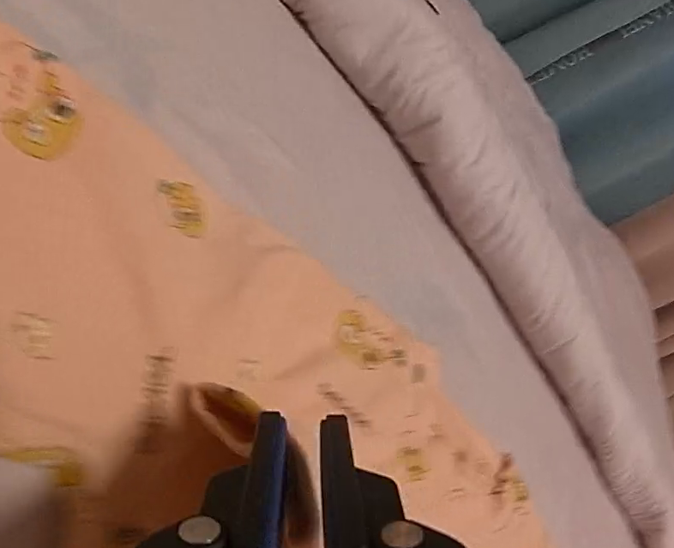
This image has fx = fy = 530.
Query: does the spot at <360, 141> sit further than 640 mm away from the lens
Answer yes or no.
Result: No
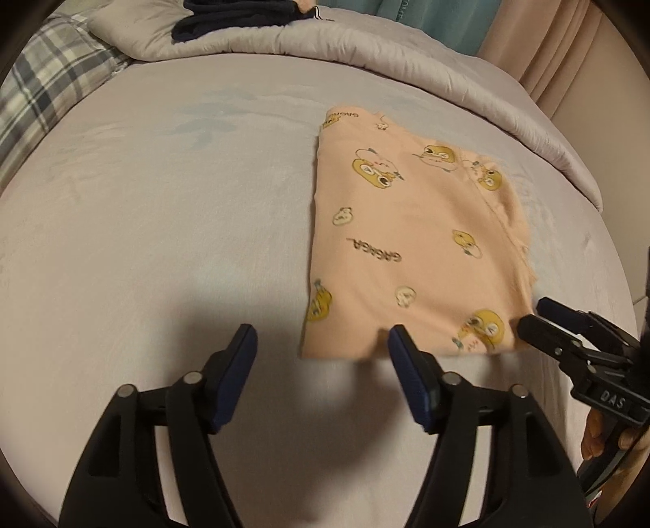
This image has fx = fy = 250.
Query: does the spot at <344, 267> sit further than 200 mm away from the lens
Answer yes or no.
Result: No
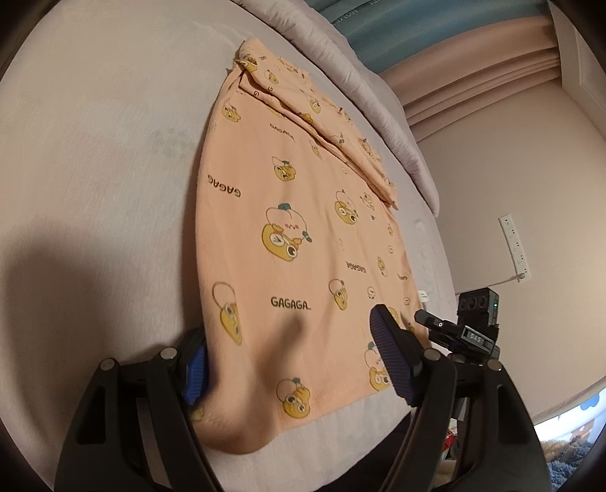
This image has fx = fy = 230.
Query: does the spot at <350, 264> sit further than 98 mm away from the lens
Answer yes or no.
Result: Yes
